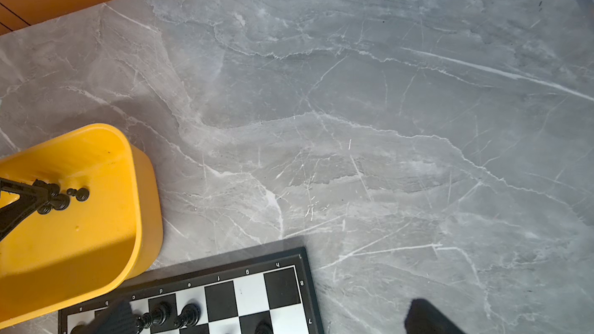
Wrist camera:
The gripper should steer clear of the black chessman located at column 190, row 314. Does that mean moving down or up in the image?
Up.
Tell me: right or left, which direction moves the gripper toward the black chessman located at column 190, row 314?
Left.
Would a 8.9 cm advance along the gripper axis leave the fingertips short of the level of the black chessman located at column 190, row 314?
Yes.
